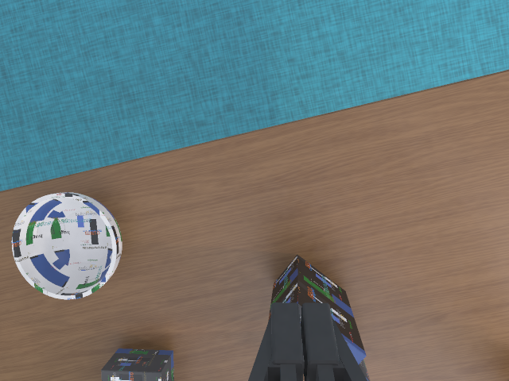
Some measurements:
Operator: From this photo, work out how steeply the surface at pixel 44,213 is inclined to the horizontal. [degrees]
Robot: 64 deg
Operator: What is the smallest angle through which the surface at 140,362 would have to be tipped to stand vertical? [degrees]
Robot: 0 deg
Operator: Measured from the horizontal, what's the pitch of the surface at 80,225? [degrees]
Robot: 0 deg
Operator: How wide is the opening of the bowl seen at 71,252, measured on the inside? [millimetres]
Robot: 117 mm
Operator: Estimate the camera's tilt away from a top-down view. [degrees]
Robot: 9 deg
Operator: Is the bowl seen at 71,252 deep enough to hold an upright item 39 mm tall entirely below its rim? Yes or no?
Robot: yes
